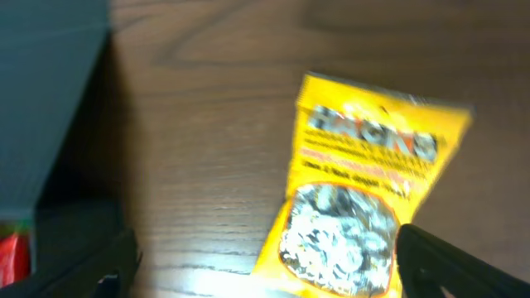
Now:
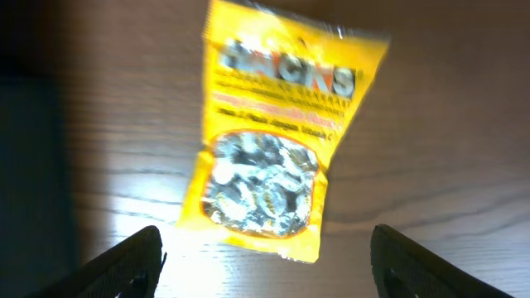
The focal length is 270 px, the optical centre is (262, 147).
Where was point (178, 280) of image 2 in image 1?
out of view
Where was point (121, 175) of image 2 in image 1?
[164, 270]
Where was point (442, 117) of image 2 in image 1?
[456, 196]
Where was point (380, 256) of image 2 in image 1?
on the gripper
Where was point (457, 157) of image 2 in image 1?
[488, 238]
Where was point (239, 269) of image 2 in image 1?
out of view
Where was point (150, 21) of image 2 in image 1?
[182, 146]
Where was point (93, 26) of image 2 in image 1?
[144, 154]
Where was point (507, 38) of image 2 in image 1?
[503, 114]
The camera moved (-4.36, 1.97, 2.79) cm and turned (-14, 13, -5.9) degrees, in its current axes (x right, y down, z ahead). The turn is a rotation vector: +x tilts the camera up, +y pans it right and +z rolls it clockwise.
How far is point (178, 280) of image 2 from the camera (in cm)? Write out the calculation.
Same point in image 1: out of view, so can't triangulate
Depth by eye ~ 23.0 cm
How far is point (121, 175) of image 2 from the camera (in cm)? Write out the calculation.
Same point in image 1: (164, 270)
Lens distortion: small
With the camera's turn undone = (164, 270) rotated by (14, -13, 5.9) degrees = (88, 192)
Shift in x = 88 - 121 = -33 px
Pixels from centre = 88 - 262 = -174 px
Depth = (focal length * move right - pixels from centre * move ahead) / shift = (270 * (-4.36) - (-174) * 2.79) / (-33) = (-1177.2 - (-485.46)) / (-33) = -691.74 / (-33) = 21.0 cm
